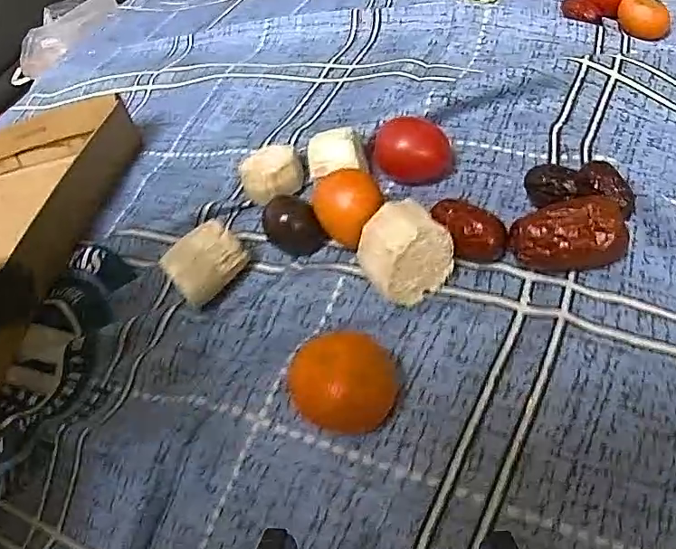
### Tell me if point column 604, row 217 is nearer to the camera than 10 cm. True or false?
false

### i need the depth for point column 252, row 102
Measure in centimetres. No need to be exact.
33 cm

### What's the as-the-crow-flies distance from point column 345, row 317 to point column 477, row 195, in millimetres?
78 mm

